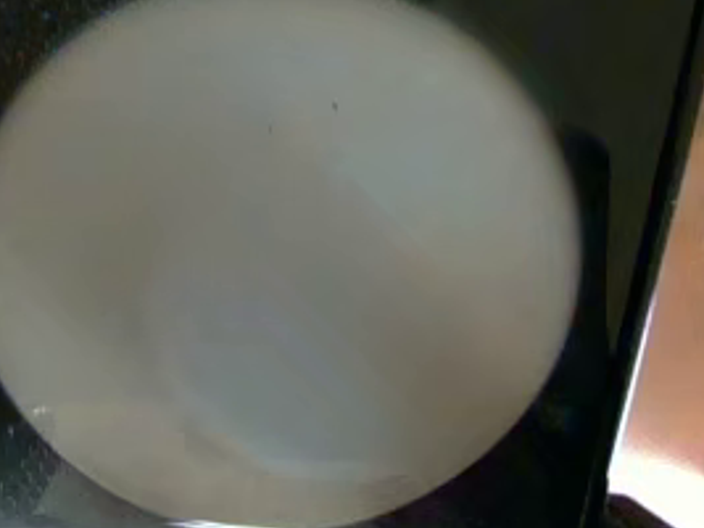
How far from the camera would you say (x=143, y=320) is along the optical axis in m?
0.079

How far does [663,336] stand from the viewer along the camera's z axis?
50.2 centimetres

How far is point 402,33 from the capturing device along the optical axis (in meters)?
0.070

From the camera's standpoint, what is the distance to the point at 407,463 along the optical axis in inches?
3.39

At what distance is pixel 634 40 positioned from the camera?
0.236 ft

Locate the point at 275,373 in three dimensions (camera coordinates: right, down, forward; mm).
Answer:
(-8, 10, 82)

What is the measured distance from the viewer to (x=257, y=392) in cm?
8.3

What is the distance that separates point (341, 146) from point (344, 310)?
0.016m

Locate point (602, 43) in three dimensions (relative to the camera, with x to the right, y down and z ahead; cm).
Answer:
(2.0, -1.8, 7.2)

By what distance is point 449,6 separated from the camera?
6.9 cm

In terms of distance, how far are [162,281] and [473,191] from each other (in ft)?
0.096

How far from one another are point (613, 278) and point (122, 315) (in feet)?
0.148

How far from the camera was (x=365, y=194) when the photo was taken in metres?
0.076

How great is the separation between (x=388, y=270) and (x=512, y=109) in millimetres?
18

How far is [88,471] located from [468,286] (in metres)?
0.041

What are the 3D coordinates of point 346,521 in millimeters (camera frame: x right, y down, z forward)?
(-1, 26, 88)

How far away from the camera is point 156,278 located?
0.077 metres
